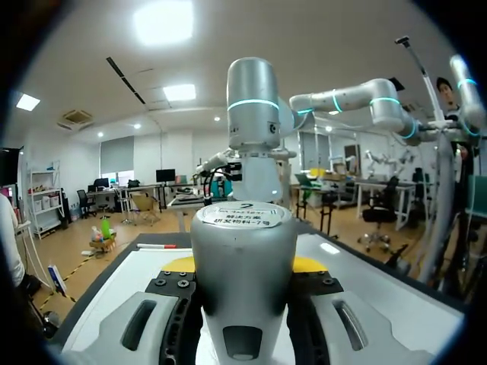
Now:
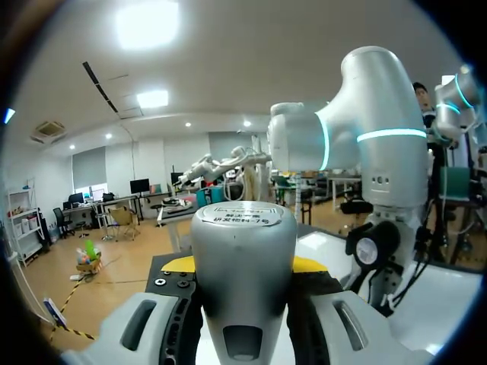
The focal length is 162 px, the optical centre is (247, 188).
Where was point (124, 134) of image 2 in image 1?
[153, 125]
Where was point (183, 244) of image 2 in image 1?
hidden
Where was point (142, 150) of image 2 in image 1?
[171, 141]
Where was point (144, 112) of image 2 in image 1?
[172, 105]
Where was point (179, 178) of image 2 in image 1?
[197, 168]
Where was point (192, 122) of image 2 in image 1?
[221, 117]
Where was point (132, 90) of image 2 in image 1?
[159, 84]
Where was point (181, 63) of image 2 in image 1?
[204, 58]
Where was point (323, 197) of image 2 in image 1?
[348, 202]
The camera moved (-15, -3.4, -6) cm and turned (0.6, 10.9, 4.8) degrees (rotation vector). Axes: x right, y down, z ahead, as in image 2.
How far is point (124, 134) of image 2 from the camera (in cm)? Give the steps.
In image 1: (153, 125)
Lens distortion: too large to triangulate
Depth by eye ≈ 329.1 cm
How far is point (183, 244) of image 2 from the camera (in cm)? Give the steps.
In image 1: hidden, so can't triangulate
Depth by eye ≈ 198.3 cm
